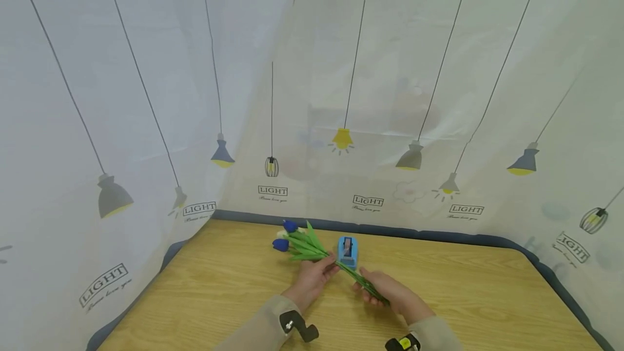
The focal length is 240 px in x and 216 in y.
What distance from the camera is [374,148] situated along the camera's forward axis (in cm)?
64.4

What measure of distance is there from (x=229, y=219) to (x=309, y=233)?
13.07 inches

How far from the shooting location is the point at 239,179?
0.74 m

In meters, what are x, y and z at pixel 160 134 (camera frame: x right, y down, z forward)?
(-0.320, -0.098, 0.519)

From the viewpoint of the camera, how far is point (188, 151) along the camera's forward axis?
1.911 feet

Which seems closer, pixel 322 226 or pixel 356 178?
pixel 356 178

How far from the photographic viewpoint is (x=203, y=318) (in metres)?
0.53

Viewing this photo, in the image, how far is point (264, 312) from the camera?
48.1 cm

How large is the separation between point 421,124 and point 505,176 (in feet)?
0.94

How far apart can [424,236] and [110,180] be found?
823 millimetres

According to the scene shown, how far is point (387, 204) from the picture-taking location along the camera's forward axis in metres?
0.72

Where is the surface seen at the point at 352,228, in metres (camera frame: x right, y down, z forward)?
(0.134, 0.192, 0.798)

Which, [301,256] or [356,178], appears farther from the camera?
[356,178]

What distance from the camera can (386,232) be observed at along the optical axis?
78.8 centimetres

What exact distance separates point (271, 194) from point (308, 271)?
0.29 meters

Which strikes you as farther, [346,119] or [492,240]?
[492,240]

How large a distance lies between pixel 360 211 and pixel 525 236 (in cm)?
47.1

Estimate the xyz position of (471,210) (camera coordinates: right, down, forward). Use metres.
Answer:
(0.468, 0.113, 0.715)

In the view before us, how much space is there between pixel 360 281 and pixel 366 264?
0.09 m

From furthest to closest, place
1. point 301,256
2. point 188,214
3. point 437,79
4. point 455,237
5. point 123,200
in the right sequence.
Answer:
point 455,237
point 188,214
point 301,256
point 437,79
point 123,200

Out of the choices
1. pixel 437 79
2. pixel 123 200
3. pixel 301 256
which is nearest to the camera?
pixel 123 200

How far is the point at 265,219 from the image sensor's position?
82.3cm

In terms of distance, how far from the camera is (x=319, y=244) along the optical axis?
0.64 m
